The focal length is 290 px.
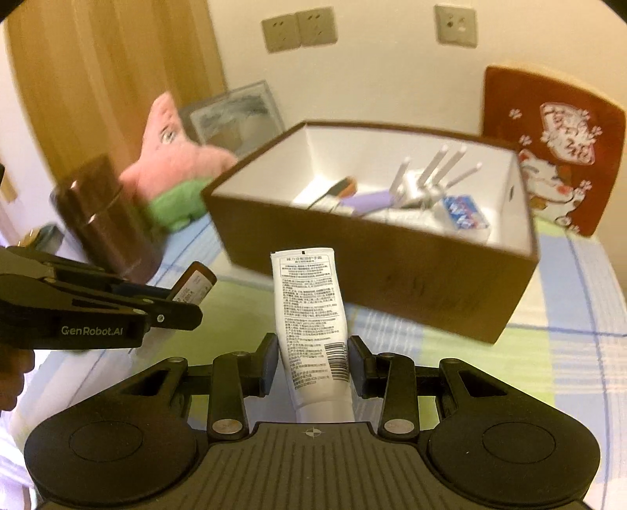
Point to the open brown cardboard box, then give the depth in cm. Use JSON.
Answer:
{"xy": [376, 283], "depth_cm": 26.8}

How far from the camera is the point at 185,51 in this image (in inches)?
18.59

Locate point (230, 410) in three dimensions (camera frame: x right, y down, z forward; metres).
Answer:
(-0.020, 0.034, 0.064)

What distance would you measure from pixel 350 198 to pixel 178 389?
1.259 feet

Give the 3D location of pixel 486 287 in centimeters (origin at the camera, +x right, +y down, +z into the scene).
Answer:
(13.8, 1.3, 20.3)

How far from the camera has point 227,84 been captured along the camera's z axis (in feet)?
2.081

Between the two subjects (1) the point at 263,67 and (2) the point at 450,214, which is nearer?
(2) the point at 450,214

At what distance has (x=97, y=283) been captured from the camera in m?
0.167

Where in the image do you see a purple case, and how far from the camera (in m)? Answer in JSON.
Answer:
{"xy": [368, 201], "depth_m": 0.418}

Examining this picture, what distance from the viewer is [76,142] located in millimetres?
322

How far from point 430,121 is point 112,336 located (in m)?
0.668

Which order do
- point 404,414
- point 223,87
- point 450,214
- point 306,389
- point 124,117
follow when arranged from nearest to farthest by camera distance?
1. point 404,414
2. point 306,389
3. point 450,214
4. point 124,117
5. point 223,87

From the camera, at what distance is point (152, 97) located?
1.448ft

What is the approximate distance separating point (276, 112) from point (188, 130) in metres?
0.218

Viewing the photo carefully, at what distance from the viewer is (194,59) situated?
0.506 meters

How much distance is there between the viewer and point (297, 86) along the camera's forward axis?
593 millimetres

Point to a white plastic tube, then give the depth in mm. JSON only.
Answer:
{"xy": [312, 310], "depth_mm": 156}

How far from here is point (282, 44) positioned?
0.521m

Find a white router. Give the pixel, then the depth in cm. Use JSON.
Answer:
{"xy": [423, 183], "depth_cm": 32.5}

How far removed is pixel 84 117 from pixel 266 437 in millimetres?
531

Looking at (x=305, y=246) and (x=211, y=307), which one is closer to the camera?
(x=305, y=246)

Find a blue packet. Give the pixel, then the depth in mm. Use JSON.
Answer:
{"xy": [464, 212], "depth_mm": 343}
